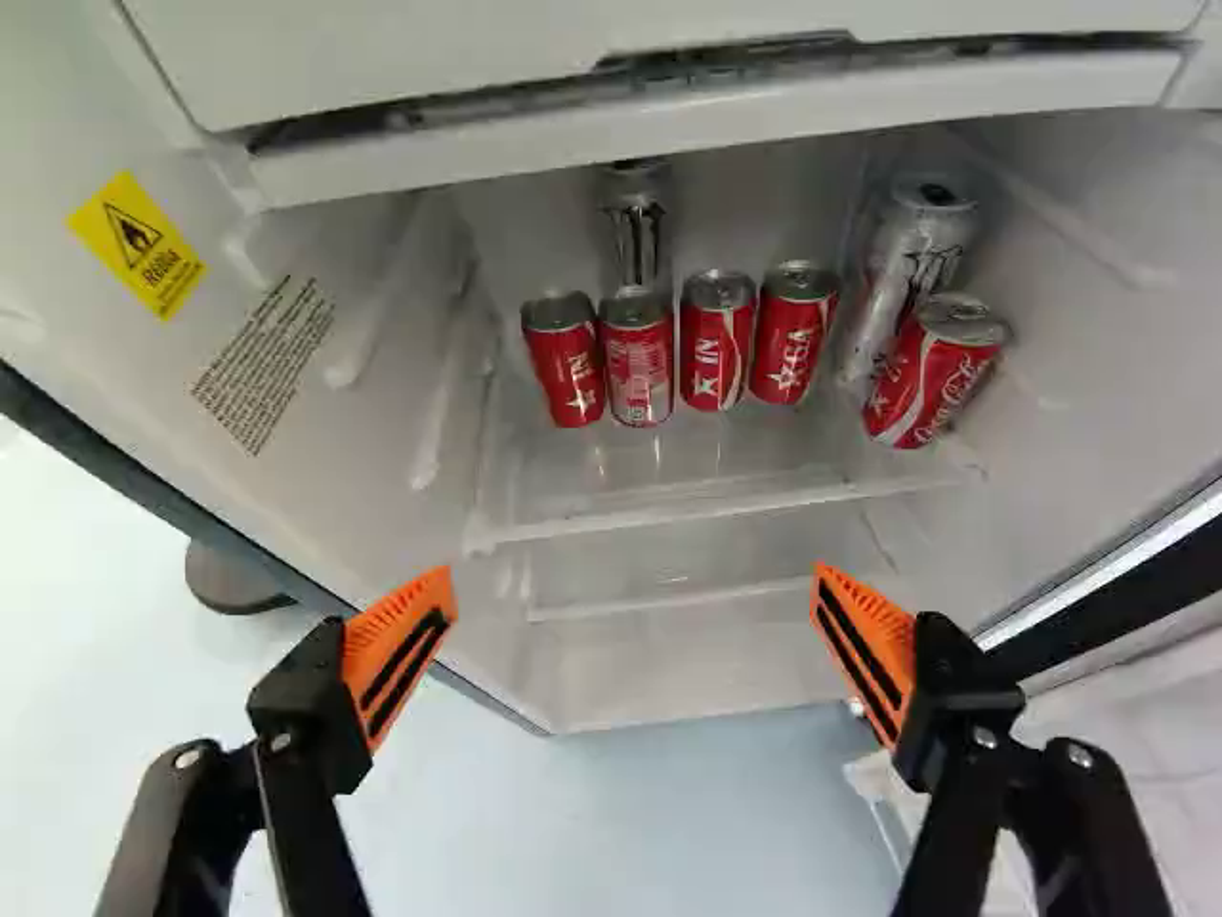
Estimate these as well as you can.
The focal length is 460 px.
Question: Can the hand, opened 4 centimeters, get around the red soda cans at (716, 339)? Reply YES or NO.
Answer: NO.

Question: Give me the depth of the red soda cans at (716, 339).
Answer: Approximately 0.345 meters.

